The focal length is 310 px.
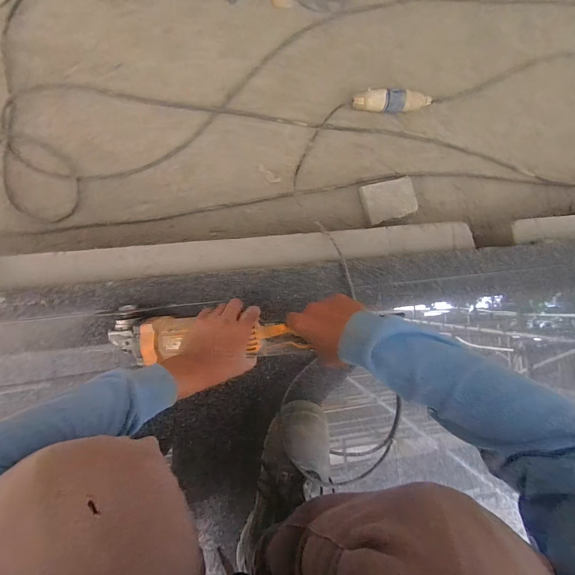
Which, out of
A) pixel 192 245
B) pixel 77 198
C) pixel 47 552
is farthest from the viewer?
pixel 77 198

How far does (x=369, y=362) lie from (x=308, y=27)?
0.878 metres

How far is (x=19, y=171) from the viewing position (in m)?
0.684

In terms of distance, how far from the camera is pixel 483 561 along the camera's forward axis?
0.182 m

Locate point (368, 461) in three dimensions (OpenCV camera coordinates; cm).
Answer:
(15.0, 32.2, 57.7)

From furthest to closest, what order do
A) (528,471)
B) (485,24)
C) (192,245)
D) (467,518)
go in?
1. (485,24)
2. (192,245)
3. (528,471)
4. (467,518)

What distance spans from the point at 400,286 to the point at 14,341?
67.1 cm

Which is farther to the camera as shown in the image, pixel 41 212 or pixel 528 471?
pixel 41 212

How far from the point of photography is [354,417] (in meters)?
0.580

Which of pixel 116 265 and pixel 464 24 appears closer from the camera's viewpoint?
pixel 116 265

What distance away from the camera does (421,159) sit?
0.805 m

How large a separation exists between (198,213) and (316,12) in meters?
0.600

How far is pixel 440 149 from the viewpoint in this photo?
819mm

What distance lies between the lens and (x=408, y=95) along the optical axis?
75.9 cm

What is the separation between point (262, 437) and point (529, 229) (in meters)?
0.696

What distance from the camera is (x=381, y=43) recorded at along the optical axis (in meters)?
0.849

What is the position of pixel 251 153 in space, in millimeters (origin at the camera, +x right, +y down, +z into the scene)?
(-88, -327, 759)

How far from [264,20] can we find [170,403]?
0.908 meters

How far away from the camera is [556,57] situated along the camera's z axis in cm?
91.1

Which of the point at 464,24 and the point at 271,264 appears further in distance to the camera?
the point at 464,24

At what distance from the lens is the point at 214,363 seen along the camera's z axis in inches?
16.06

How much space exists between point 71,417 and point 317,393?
1.275 ft

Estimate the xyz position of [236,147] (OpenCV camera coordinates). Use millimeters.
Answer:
(-121, -336, 746)
